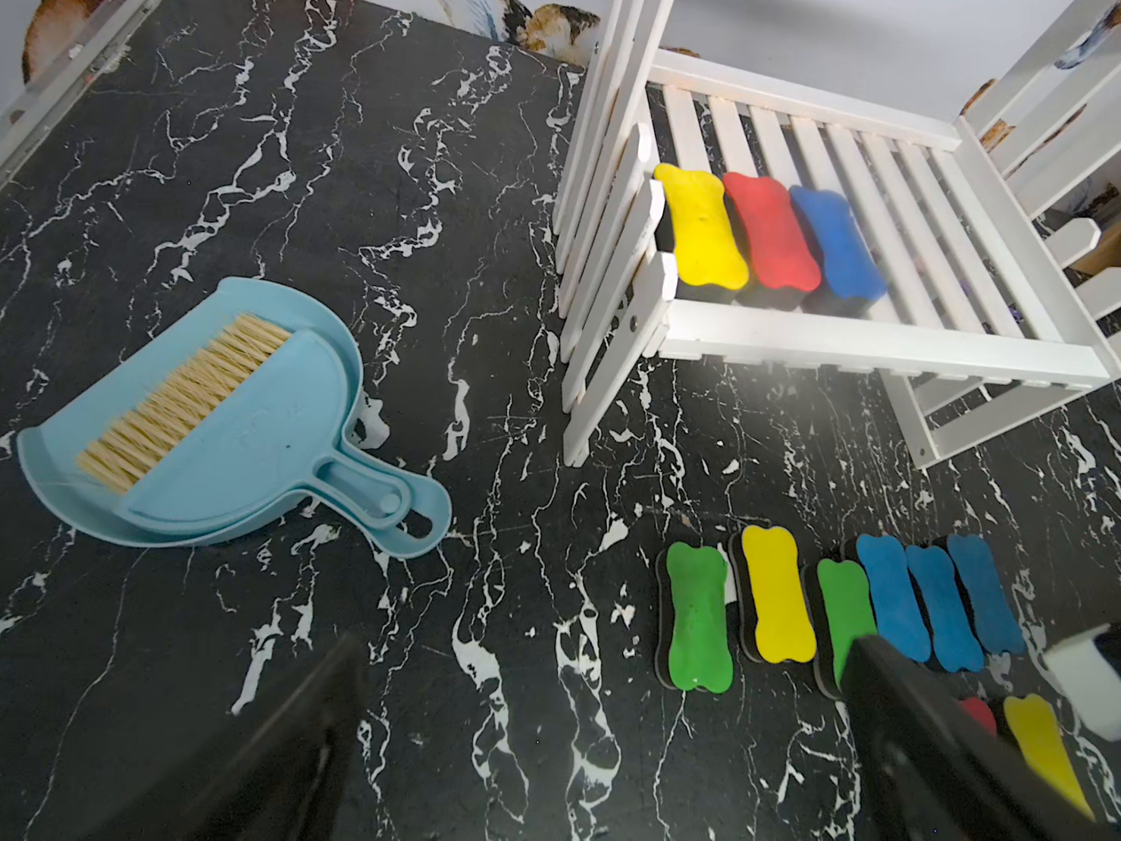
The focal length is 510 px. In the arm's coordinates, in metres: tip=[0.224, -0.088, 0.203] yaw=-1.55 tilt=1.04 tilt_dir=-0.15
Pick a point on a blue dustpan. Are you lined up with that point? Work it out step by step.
Blue dustpan: pixel (213, 420)
Where the gripper would land if lowered vertically: (495, 690)
Offset right in the image: about -0.160 m
Offset up in the image: about 0.114 m
Image right, in the arm's axes = (cos(yaw), sin(yaw)) = (cos(-1.55), sin(-1.55)) = (0.021, -1.000)
Image up, in the arm's axes = (-sin(yaw), cos(yaw)) = (1.000, 0.021)
Move = offset right * image right + offset up * image up = -0.160 * (0.021, -1.000) + 0.114 * (1.000, 0.021) = (0.111, 0.162) m
Goal = tip + move = (0.224, -0.088) + (0.111, 0.162) = (0.335, 0.074) m
Distance to move = sqrt(0.111^2 + 0.162^2) = 0.196 m
Lined up (within 0.02 m)? 0.196 >= 0.02, so no
